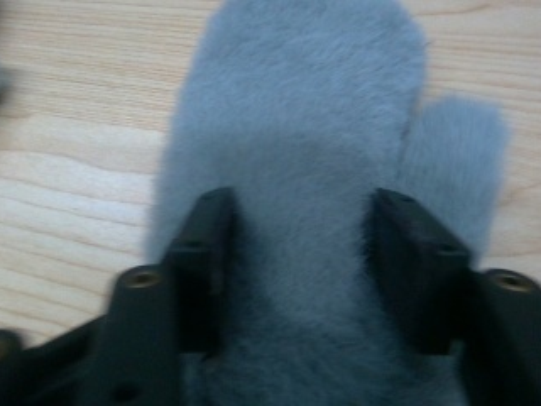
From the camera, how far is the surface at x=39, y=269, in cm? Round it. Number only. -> 12
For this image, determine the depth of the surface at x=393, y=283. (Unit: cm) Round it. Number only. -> 8
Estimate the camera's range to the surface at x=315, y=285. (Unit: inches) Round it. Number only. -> 4
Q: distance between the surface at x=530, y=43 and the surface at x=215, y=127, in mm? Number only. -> 148
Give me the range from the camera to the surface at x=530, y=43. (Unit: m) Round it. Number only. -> 0.16
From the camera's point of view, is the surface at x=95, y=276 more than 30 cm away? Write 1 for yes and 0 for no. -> 0
